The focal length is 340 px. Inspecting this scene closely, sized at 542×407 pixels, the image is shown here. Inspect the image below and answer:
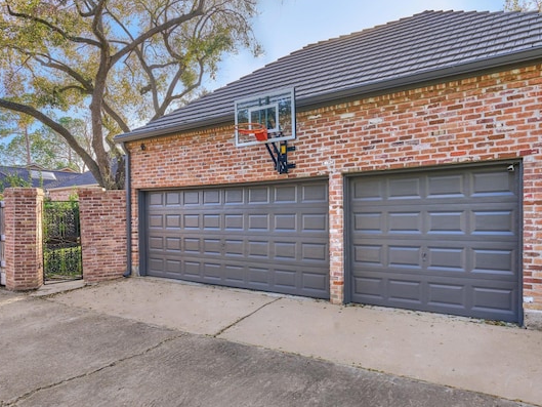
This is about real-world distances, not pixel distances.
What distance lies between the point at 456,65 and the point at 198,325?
187 inches

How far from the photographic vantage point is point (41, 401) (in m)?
2.93

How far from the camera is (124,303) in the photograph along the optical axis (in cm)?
573

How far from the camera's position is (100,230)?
7.40m

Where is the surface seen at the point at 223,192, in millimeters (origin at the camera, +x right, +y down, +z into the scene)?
(-920, -219, 6733)

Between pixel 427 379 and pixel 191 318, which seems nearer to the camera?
pixel 427 379

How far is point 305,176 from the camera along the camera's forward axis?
558 cm

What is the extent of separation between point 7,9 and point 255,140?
32.3ft

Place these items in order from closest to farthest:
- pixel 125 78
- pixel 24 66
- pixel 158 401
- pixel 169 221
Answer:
pixel 158 401 → pixel 169 221 → pixel 24 66 → pixel 125 78

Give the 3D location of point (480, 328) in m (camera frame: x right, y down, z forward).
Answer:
(2.55, 1.53, 4.09)

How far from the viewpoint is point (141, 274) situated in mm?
7648

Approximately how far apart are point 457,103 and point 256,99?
9.82 ft

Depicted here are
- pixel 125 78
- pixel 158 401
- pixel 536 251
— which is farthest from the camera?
pixel 125 78

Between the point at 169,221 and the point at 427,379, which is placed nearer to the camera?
the point at 427,379

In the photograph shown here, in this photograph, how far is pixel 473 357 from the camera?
11.1ft

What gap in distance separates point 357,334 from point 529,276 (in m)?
2.18

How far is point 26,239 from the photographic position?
680 cm

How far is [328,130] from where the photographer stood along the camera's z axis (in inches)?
212

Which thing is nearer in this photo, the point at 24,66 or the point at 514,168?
the point at 514,168

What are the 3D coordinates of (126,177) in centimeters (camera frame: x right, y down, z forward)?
(-326, -58, 784)

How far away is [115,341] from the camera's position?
4166 mm

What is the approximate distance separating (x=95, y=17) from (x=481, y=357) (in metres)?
13.7

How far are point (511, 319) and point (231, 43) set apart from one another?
44.6ft
